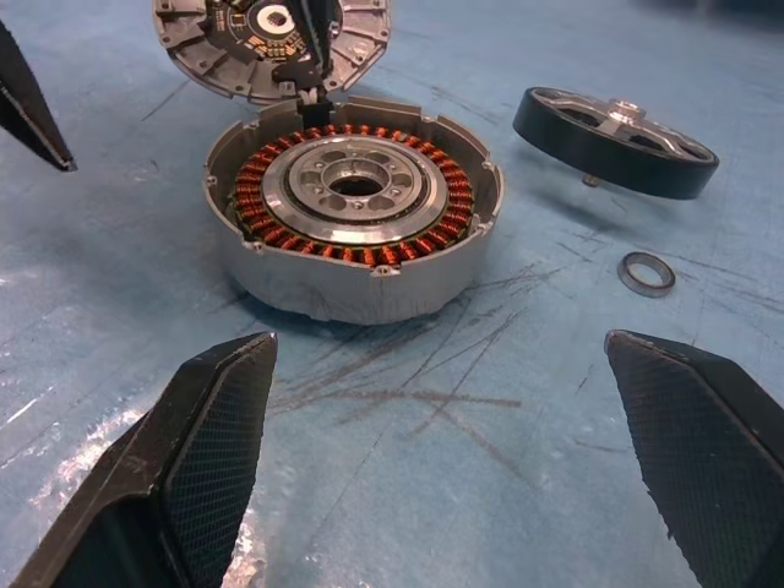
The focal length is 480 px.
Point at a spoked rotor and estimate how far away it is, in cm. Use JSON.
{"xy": [614, 142], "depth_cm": 17.2}
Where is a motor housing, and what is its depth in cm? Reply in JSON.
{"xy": [354, 216], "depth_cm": 14.7}
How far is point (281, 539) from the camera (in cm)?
11.3
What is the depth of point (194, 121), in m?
0.220
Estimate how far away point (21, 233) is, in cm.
16.7
